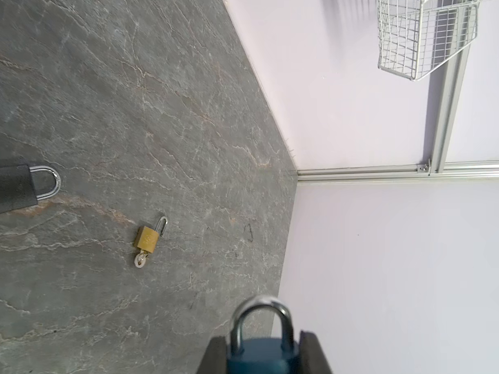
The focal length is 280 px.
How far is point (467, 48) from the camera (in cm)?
47.8
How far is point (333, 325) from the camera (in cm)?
70.0
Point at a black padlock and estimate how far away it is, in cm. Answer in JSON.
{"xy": [7, 183], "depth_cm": 20.5}
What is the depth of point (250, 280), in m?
0.58
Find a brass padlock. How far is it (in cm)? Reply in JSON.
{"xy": [149, 235], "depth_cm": 33.0}
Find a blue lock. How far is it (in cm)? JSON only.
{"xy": [263, 361], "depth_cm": 7.9}
